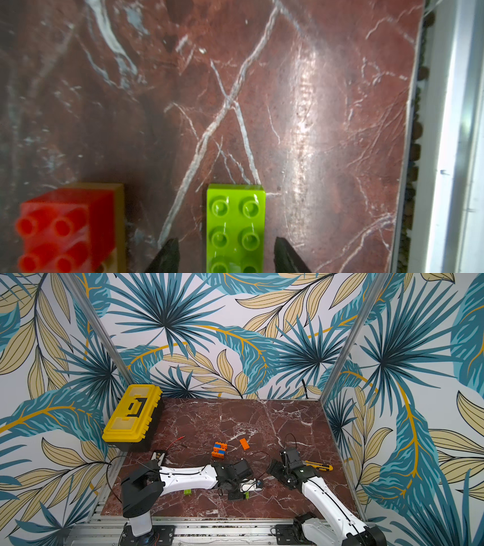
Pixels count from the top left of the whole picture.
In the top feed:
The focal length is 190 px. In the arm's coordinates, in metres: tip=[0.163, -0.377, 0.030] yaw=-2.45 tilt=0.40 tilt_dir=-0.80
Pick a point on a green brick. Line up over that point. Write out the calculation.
Green brick: pixel (235, 219)
Spot straight below the gripper: (226, 238)
Error right in the picture ≈ 0.006 m
Error up in the picture ≈ 0.008 m
Picture right, in the arm's axes = (cos(yaw), sin(yaw)) = (cos(-2.45), sin(-2.45)) = (-0.770, -0.638)
Picture up, in the arm's axes = (-sin(yaw), cos(yaw)) = (0.638, -0.770)
Move = error right × picture right + error up × picture up = 0.006 × (-0.770, -0.638) + 0.008 × (0.638, -0.770) = (0.000, -0.010) m
Target = tip + move = (0.163, -0.377) + (0.000, -0.010) = (0.163, -0.387) m
Length of the move = √(0.000² + (-0.010)²) = 0.010 m
Lined up before the move (within 0.02 m)? 0.010 < 0.02, so yes
